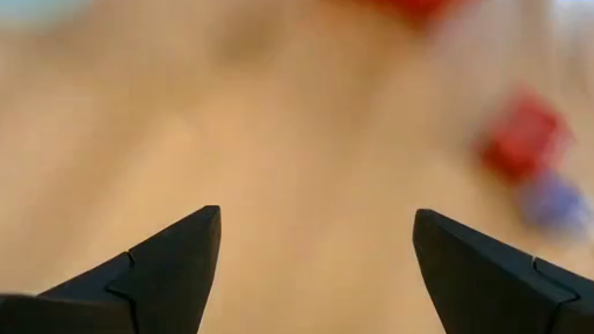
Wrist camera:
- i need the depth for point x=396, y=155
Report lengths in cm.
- Approximately 28.9 centimeters.
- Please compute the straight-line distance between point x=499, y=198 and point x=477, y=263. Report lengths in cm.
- About 23.6 centimeters, straight-line.
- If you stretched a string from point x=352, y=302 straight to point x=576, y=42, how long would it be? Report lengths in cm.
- About 33.0 centimeters.
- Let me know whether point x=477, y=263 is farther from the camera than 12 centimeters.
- No.
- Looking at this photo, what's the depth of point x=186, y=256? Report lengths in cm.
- 7.8 centimeters, roughly.
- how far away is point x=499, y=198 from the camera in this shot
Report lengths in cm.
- Maybe 28.5 centimeters.
